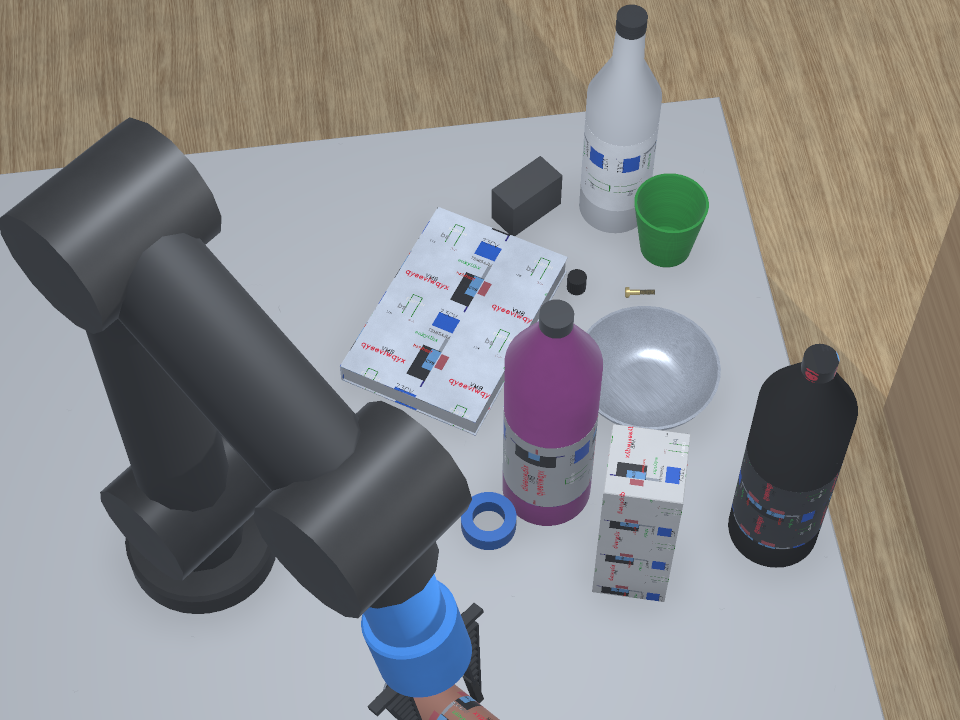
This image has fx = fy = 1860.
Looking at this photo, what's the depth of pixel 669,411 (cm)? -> 189 centimeters
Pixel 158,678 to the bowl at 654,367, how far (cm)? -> 59 centimeters
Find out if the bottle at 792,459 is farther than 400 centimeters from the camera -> no
